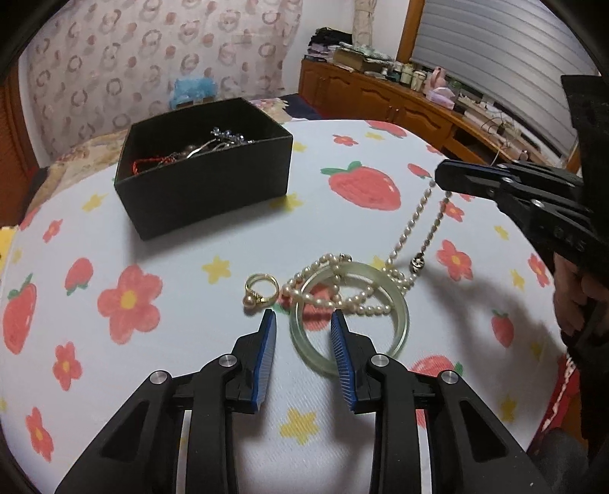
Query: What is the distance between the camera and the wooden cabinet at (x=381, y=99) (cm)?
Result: Roughly 119.2 centimetres.
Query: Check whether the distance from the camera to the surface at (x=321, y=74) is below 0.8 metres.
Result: No.
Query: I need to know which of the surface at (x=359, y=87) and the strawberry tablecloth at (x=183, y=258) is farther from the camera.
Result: The surface at (x=359, y=87).
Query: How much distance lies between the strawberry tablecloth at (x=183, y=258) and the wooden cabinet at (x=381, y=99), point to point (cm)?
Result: Roughly 157.5 centimetres.
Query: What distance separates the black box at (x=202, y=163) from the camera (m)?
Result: Roughly 0.132 metres.
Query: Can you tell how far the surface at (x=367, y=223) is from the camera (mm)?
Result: Roughly 190 millimetres.
